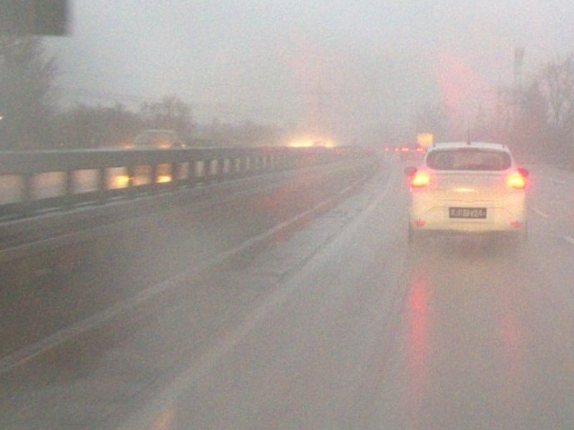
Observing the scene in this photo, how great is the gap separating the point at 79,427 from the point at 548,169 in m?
11.6

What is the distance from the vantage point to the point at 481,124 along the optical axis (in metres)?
18.0

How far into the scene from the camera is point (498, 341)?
1781 centimetres

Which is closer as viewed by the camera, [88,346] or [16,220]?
[88,346]

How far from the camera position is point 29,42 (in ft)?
41.2

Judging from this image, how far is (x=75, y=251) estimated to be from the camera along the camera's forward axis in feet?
46.6

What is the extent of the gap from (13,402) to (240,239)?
35.2 feet

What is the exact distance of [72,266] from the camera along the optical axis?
14.1 metres

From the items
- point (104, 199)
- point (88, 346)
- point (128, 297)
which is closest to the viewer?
point (88, 346)

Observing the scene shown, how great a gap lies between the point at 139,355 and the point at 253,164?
58.2 ft

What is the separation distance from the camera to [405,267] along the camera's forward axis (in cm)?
1805

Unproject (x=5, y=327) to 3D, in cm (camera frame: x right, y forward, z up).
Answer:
(-199, 1017, -76)

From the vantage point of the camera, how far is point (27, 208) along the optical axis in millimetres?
12806

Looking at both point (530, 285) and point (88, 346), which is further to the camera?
point (530, 285)

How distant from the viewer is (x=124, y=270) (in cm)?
1437

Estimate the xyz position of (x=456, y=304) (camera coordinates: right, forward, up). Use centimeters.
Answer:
(226, 1798, -115)

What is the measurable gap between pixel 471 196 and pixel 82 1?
7084mm

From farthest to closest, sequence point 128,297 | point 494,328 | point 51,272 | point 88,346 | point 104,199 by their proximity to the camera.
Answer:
point 494,328 → point 104,199 → point 51,272 → point 128,297 → point 88,346

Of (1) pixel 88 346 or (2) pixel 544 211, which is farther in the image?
(2) pixel 544 211

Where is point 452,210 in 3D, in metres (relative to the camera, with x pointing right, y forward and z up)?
(2.20, 18.00, 0.05)

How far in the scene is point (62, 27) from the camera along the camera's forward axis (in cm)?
1270

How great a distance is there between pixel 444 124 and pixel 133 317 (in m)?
7.63

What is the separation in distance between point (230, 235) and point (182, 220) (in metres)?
0.69
